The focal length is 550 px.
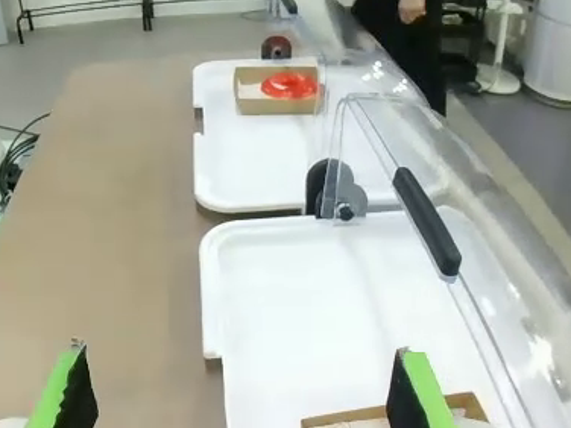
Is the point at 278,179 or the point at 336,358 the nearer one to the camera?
the point at 336,358

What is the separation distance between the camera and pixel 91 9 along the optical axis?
397.3cm

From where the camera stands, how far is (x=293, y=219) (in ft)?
1.959

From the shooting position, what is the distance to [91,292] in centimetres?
53.6

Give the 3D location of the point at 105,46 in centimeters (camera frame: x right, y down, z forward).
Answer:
(-123.8, -118.0, 357.5)

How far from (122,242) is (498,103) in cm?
286.5

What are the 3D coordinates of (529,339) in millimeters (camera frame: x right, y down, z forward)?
(123, 62, 254)

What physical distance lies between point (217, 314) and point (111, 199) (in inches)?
10.32

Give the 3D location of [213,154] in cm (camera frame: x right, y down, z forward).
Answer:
(-9.7, -8.2, 74.1)

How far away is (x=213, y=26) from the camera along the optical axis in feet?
12.825

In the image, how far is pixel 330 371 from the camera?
0.460 m

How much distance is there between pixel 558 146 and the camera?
2.642 meters

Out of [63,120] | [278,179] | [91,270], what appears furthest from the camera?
[63,120]

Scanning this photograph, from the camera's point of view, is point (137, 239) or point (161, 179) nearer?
point (137, 239)

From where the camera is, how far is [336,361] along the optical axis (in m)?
0.469

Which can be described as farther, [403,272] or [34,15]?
[34,15]

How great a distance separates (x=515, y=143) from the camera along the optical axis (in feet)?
8.640

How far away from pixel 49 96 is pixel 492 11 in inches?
103.10

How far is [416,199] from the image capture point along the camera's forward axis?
330mm

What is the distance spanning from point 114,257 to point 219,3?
3.948 metres

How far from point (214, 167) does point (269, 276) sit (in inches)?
8.71

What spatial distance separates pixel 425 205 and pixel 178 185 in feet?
1.416

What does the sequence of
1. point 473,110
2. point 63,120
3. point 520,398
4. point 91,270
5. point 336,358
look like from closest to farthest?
1. point 520,398
2. point 336,358
3. point 91,270
4. point 63,120
5. point 473,110
